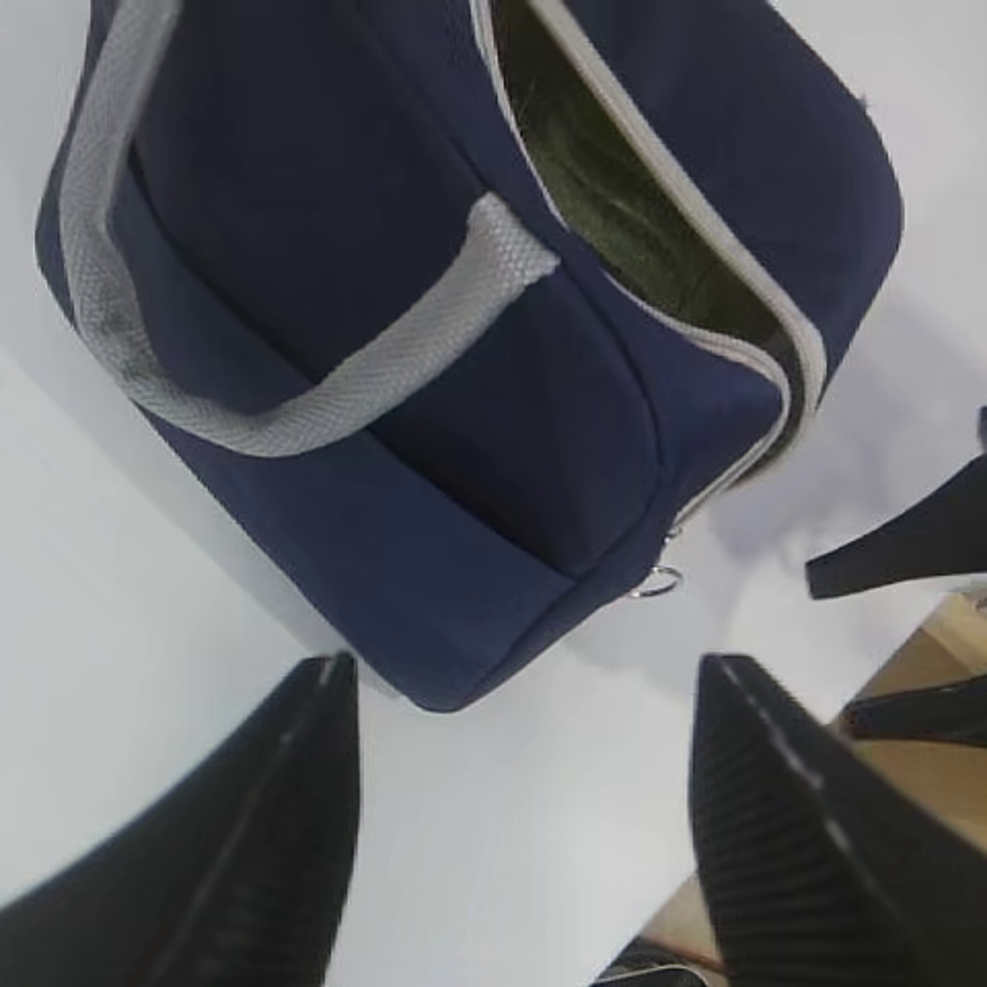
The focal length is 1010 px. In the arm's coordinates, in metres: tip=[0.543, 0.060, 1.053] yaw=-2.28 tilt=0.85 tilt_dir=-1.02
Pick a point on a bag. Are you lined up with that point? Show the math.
Bag: at (471, 412)
Spot straight below the gripper: (269, 855)
Offset right in the picture ≈ 0.015 m
Offset up in the picture ≈ 0.084 m
Picture right, in the arm's axes = (cos(yaw), sin(yaw)) = (cos(-2.28), sin(-2.28)) = (-0.651, -0.759)
Picture up, in the arm's axes = (-sin(yaw), cos(yaw)) = (0.759, -0.651)
Move = offset right × picture right + offset up × picture up = 0.015 × (-0.651, -0.759) + 0.084 × (0.759, -0.651) = (0.054, -0.066) m
Goal = tip + move = (0.543, 0.060) + (0.054, -0.066) = (0.597, -0.006) m
Distance to move = √(0.054² + (-0.066)²) = 0.085 m
Lined up (within 0.02 m)? 0.085 ≥ 0.02, so no
